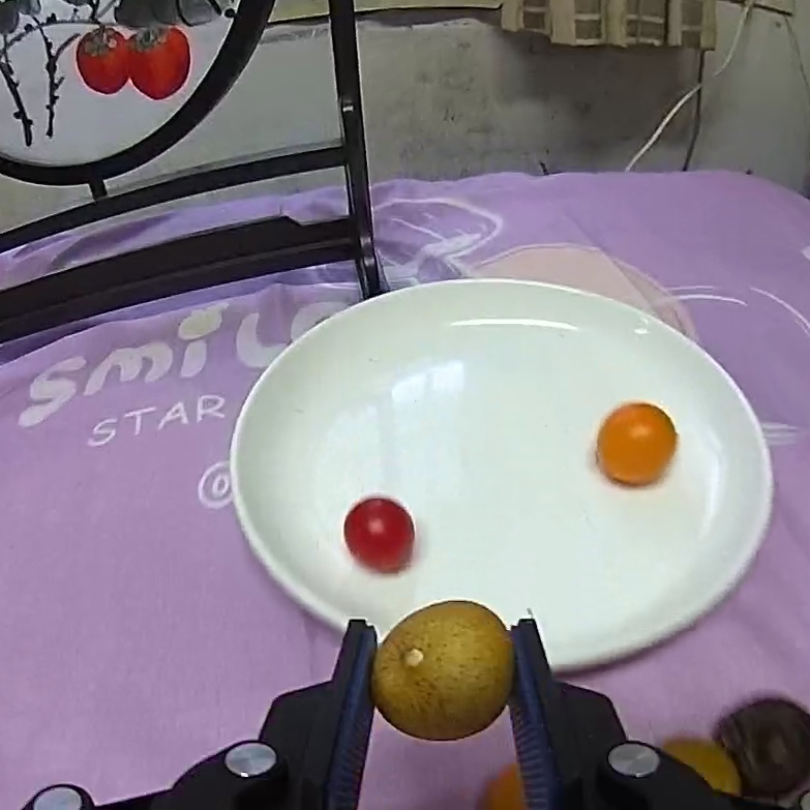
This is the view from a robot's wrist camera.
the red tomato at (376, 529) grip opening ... 3 cm
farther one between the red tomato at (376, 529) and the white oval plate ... The white oval plate
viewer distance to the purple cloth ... 26 cm
